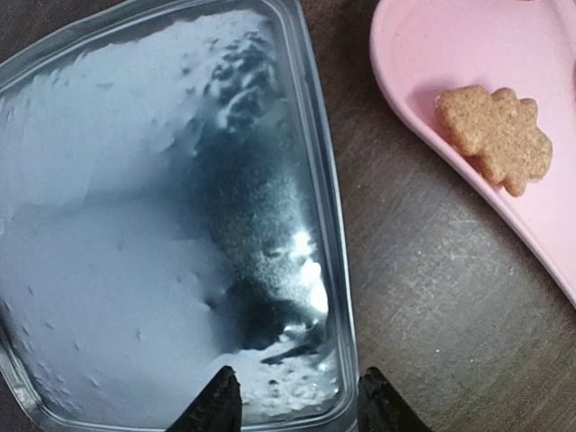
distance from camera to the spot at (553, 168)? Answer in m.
About 0.097m

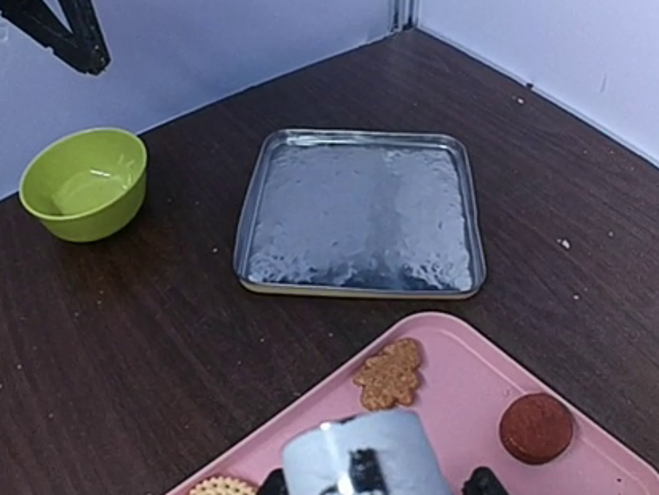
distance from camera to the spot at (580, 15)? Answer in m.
About 0.503m

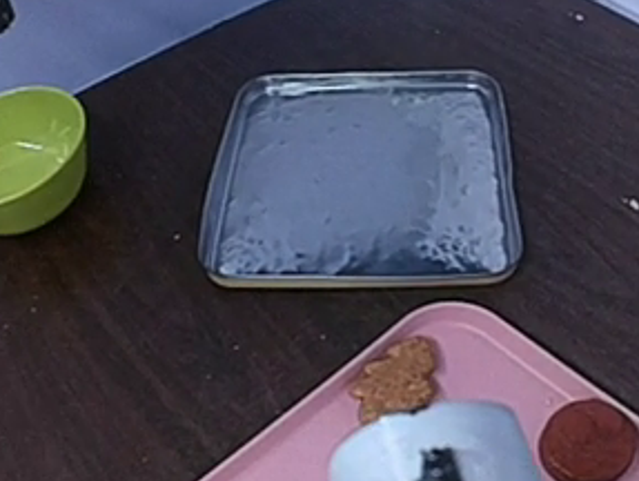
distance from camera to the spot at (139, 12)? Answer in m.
About 0.621m

